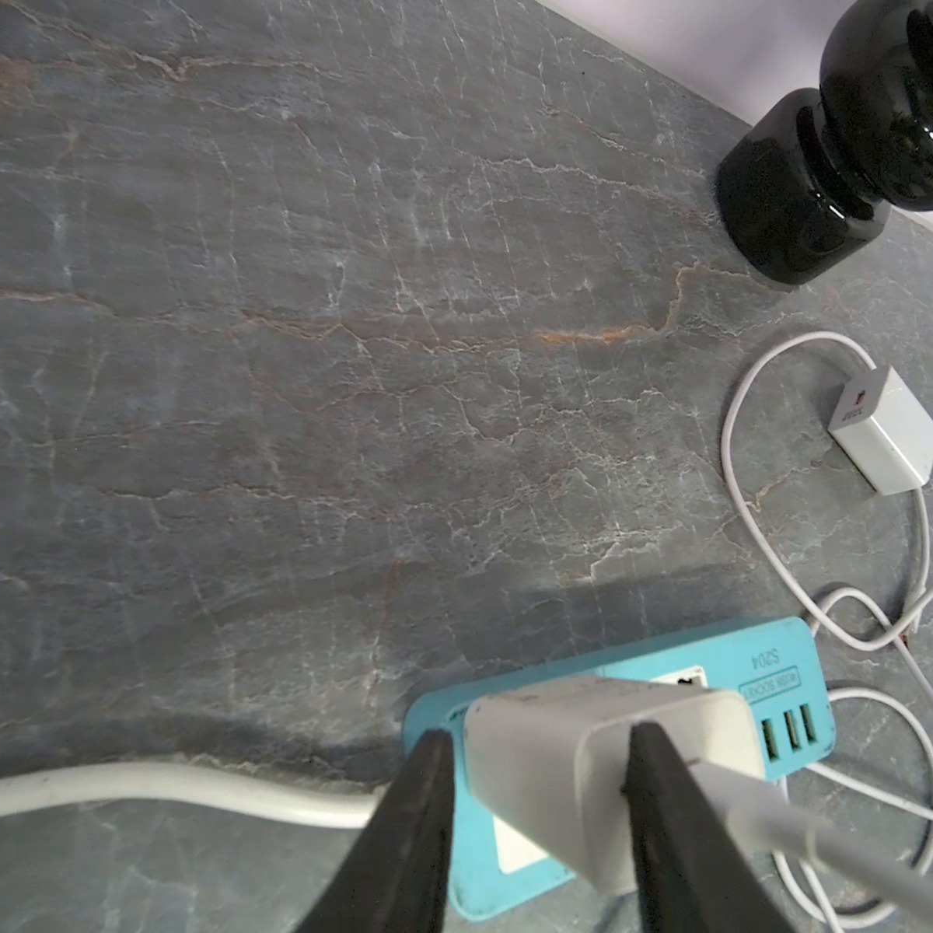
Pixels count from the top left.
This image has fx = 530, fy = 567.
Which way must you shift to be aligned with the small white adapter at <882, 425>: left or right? For the small white adapter at <882, 425>, it's right.
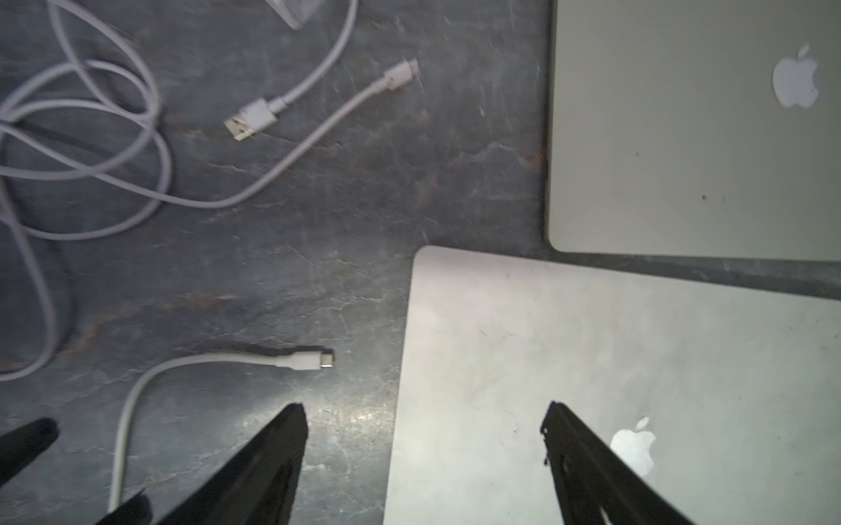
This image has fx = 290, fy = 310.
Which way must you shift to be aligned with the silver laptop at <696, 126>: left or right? For the silver laptop at <696, 126>, it's right.
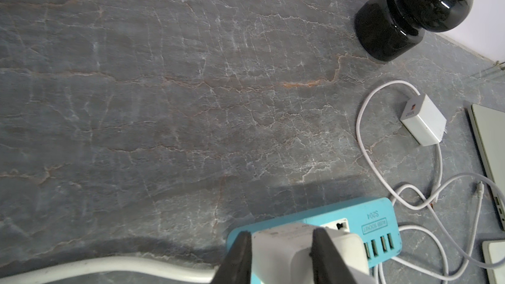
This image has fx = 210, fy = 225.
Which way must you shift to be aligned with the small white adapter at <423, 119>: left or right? For the small white adapter at <423, 119>, it's right.
